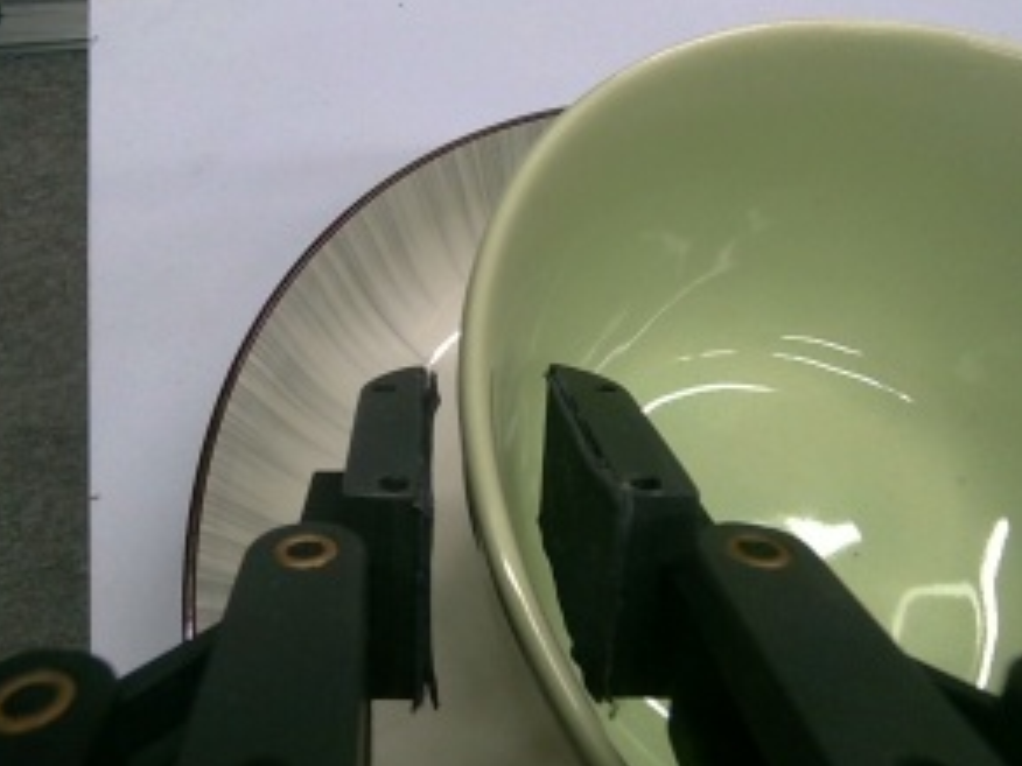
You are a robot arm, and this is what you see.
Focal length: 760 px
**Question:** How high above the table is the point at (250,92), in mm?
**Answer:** 0mm

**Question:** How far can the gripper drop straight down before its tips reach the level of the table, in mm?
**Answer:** 32mm

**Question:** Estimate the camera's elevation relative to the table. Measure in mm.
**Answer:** 135mm

